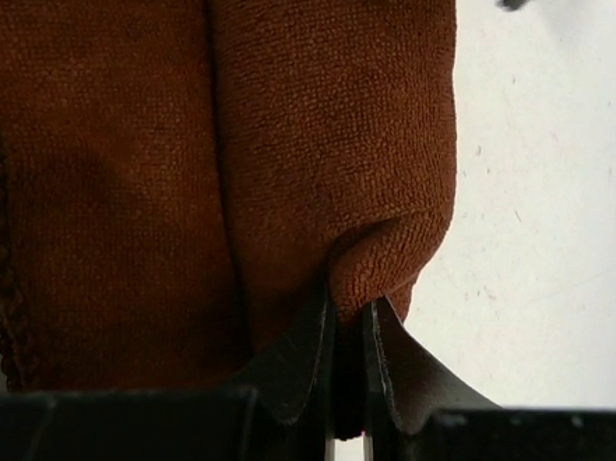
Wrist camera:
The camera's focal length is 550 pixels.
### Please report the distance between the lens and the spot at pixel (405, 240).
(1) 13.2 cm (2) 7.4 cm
(1)

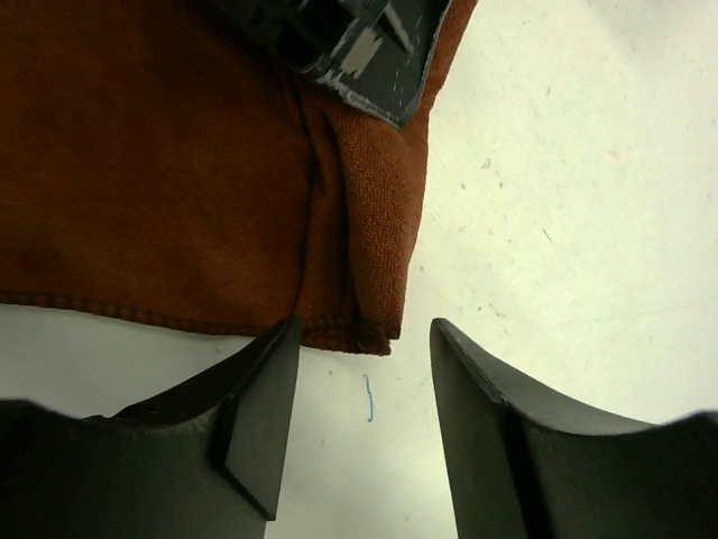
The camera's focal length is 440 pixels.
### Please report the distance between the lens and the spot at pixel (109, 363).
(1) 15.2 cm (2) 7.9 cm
(1)

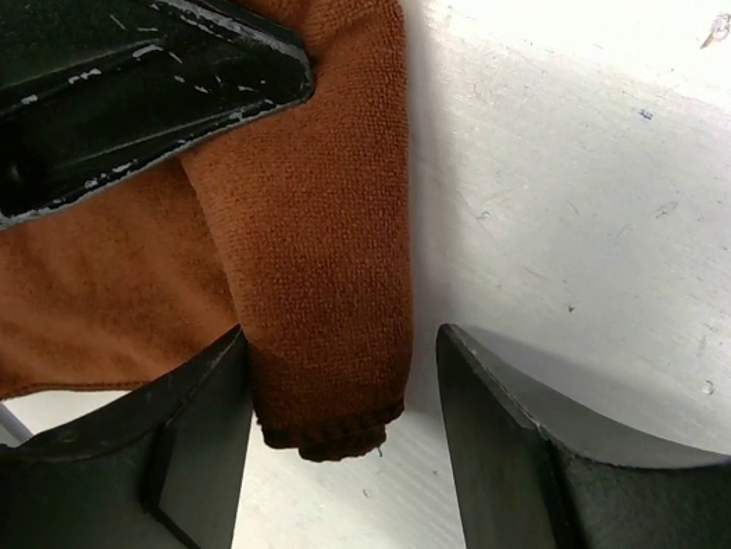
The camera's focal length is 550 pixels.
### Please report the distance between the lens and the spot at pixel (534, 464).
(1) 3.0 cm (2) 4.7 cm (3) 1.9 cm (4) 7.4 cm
(4)

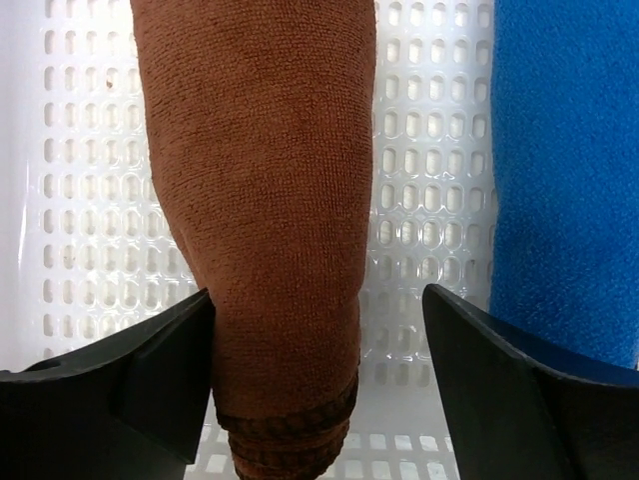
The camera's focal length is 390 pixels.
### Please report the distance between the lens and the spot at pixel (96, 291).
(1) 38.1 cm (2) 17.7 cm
(2)

